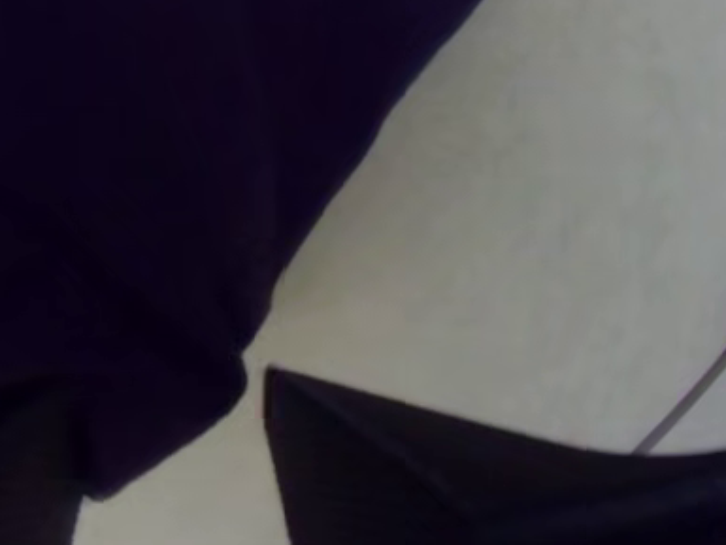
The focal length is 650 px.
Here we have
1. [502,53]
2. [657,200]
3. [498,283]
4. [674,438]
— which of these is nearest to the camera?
[502,53]

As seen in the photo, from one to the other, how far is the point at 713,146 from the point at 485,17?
0.12 meters

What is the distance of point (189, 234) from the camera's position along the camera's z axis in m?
0.12

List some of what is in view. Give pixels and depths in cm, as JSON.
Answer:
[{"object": "t-shirt", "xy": [161, 402], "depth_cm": 13.2}]

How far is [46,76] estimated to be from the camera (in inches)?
3.88

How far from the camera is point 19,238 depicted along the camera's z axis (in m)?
0.11

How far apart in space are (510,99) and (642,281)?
10.0 centimetres

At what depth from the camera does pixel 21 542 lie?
0.230 ft

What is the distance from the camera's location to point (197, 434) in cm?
14.5

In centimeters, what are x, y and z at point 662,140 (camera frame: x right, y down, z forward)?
(9.5, -3.7, 18.5)

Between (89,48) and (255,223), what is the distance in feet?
0.15

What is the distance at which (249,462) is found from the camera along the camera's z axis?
159 mm

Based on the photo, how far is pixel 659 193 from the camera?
0.19 meters

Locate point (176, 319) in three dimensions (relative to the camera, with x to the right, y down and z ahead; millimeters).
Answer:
(-37, 10, 127)

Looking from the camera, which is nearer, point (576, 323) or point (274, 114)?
point (274, 114)

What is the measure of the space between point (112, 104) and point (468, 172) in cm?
8.2

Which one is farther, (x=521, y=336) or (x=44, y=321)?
(x=521, y=336)

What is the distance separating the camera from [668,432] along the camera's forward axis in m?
0.29
